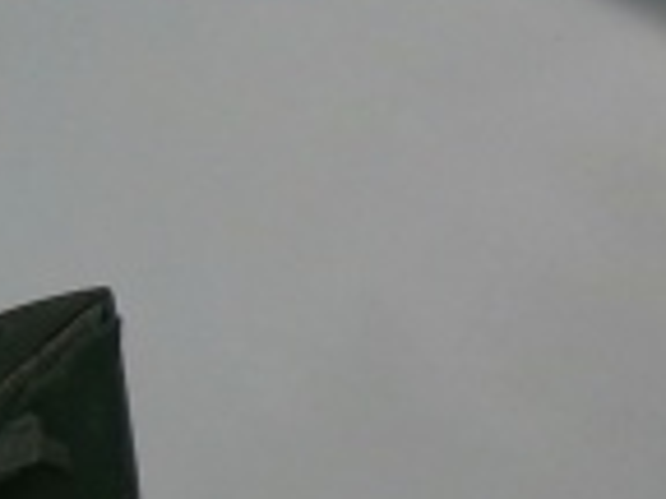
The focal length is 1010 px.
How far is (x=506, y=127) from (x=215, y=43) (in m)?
0.080

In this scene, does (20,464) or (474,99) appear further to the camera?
(474,99)

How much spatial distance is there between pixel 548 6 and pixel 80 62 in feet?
0.383

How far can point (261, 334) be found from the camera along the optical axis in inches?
8.03

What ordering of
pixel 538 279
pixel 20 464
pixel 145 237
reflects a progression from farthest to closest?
pixel 145 237, pixel 538 279, pixel 20 464

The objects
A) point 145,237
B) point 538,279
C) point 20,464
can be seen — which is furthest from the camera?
point 145,237

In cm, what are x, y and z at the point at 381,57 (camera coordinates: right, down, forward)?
(1.3, -4.7, 24.8)

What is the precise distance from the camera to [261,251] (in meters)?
0.217

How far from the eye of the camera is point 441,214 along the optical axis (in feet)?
0.702

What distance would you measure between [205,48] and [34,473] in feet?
0.640

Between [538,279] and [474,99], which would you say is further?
[474,99]

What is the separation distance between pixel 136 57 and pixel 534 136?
0.103 meters

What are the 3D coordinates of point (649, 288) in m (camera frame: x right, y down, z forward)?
(0.063, 0.008, 0.192)

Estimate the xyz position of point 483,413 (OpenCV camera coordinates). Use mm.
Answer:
(28, 30, 183)

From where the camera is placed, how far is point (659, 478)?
0.549ft

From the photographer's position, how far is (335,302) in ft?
0.673

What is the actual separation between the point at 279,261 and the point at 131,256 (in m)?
0.032

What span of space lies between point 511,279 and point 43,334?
0.129 metres

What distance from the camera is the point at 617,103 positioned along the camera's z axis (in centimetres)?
22.4

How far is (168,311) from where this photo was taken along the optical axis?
0.212 metres

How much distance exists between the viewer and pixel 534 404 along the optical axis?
182 mm

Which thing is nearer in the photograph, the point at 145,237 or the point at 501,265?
the point at 501,265

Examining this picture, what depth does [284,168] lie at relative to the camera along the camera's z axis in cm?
23.1
